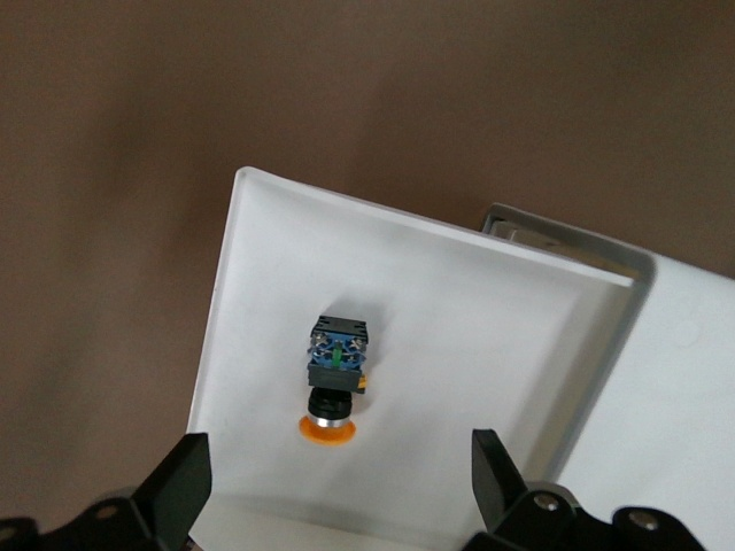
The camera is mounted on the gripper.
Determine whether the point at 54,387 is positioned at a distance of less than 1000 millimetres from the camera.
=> yes
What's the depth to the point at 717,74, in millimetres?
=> about 471 millimetres
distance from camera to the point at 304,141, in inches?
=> about 18.7 inches
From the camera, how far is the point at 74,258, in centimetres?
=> about 50.2 centimetres
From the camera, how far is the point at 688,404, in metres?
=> about 0.243 metres
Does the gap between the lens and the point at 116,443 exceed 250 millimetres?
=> yes
